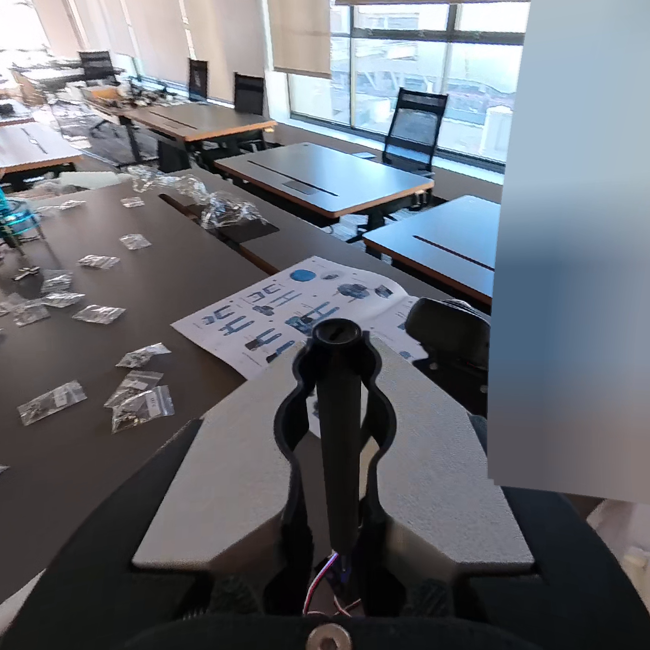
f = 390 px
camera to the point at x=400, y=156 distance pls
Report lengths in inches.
About 114 inches.

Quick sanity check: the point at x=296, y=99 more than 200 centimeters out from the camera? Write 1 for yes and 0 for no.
1

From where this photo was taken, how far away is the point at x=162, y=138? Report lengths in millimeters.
About 3385 millimeters.

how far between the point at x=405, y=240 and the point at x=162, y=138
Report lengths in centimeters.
About 257 centimeters.

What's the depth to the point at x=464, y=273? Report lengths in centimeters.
About 147 centimeters.

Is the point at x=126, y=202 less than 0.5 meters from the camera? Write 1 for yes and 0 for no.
0

